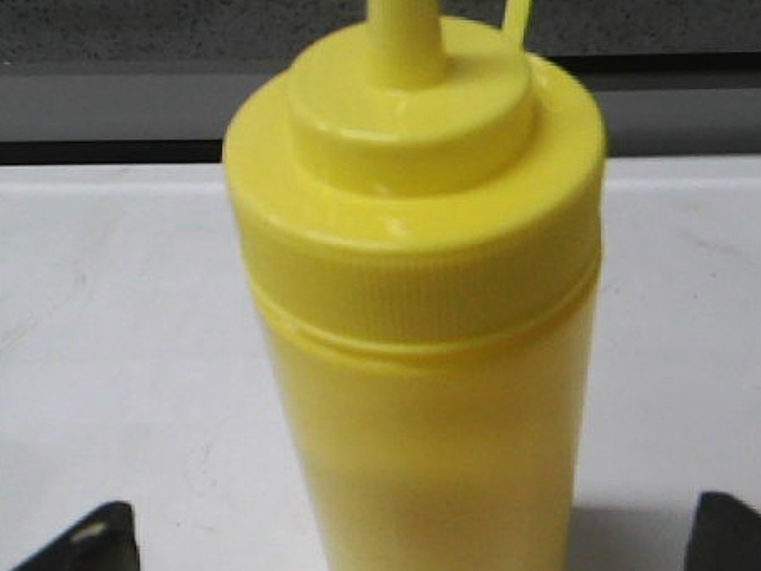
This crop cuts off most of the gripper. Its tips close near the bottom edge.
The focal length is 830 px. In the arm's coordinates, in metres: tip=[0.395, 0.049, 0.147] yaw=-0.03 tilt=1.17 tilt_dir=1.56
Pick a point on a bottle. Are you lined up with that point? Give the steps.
Bottle: pixel (413, 174)
Where the gripper would land if it went straight down: below the picture
Error right in the picture ≈ 0.001 m
Error up in the picture ≈ 0.034 m
Picture right, in the arm's axes = (cos(yaw), sin(yaw)) = (cos(-0.03), sin(-0.03)) = (1.000, -0.030)
Picture up, in the arm's axes = (-sin(yaw), cos(yaw)) = (0.030, 1.000)
Move = error right × picture right + error up × picture up = 0.001 × (1.000, -0.030) + 0.034 × (0.030, 1.000) = (0.002, 0.034) m
Goal = tip + move = (0.395, 0.049) + (0.002, 0.034) = (0.397, 0.083) m
Distance to move = √(0.002² + 0.034²) = 0.034 m
Lined up (within 0.02 m)? 0.034 ≥ 0.02, so no
